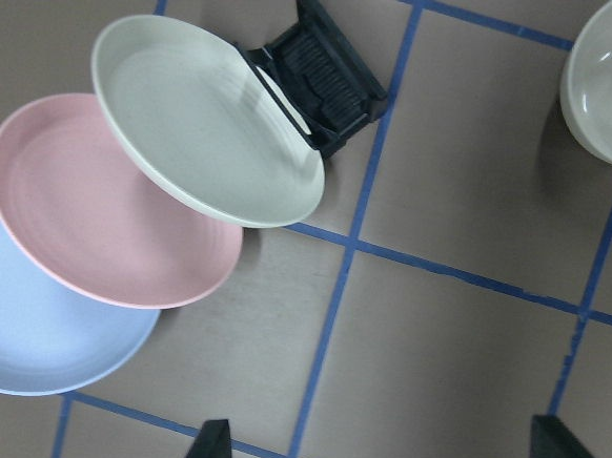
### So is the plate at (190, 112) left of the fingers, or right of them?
left

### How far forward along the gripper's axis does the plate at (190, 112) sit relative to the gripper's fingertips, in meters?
approx. 0.253 m

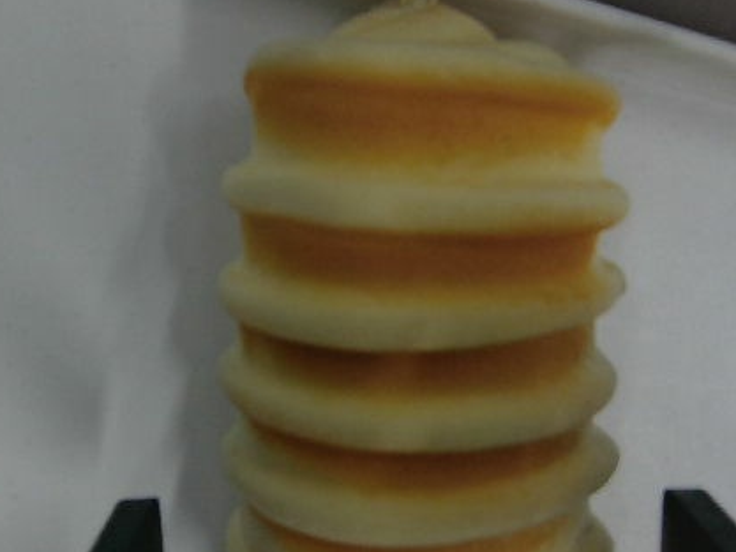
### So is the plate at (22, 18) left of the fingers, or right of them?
left

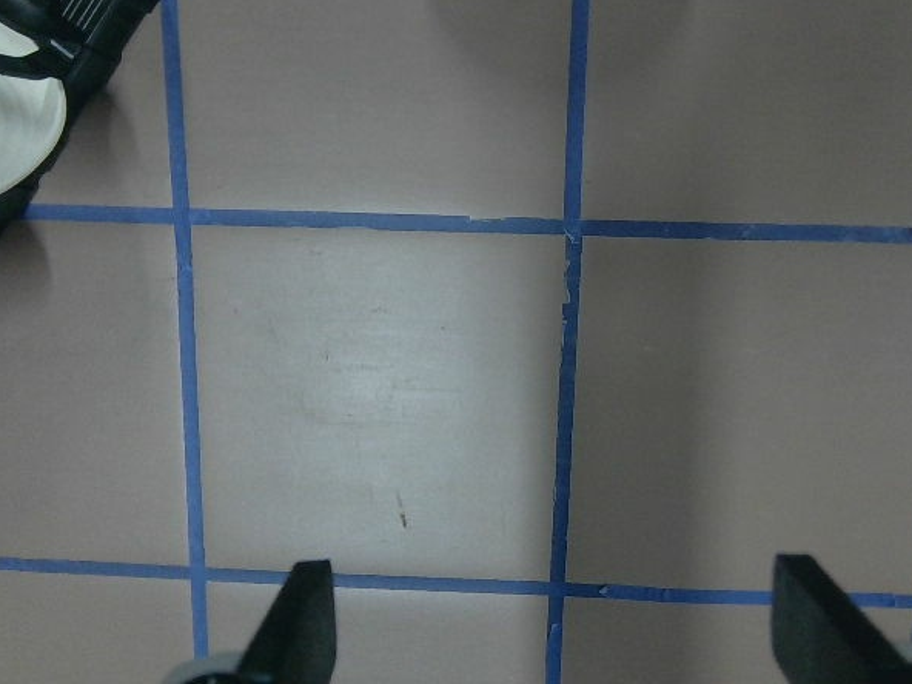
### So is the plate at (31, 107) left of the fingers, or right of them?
left

